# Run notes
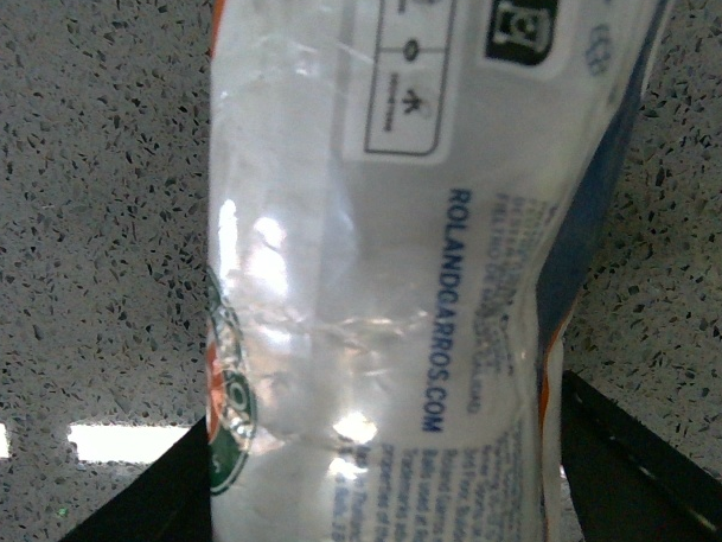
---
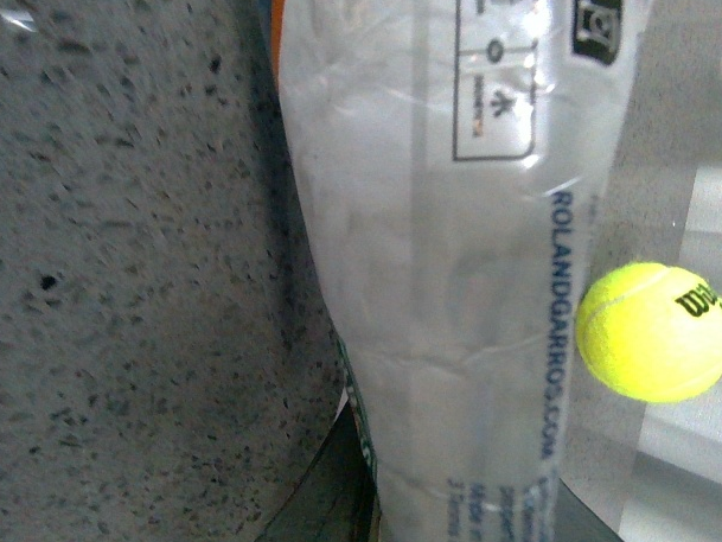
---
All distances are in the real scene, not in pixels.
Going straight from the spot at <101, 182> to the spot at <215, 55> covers three centimetres.
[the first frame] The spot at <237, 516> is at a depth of seven centimetres.
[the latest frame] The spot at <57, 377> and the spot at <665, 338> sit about twenty-two centimetres from each other.
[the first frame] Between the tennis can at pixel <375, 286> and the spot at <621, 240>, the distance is eight centimetres.
